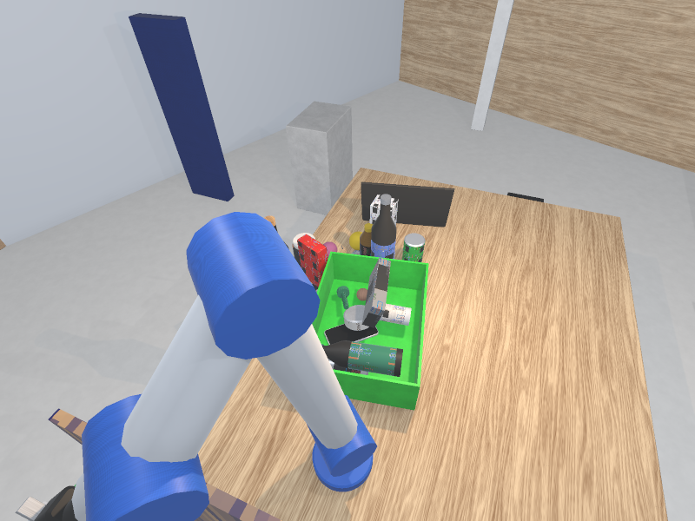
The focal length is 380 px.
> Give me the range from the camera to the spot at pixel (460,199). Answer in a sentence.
The picture puts the spot at pixel (460,199) at a depth of 1.57m.
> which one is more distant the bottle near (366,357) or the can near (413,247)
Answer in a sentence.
Checking the bottle near (366,357) against the can near (413,247), the farther from the camera turns out to be the can.
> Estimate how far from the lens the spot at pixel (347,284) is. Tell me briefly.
The scene depth at the spot at pixel (347,284) is 1.24m.
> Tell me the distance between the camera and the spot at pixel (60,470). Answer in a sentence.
Looking through the camera, the spot at pixel (60,470) is about 1.64m away.
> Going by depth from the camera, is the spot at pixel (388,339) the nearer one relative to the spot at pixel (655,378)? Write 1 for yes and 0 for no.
1
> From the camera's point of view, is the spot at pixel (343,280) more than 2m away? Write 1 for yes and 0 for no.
0
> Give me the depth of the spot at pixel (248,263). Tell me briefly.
The spot at pixel (248,263) is at a depth of 0.34m.
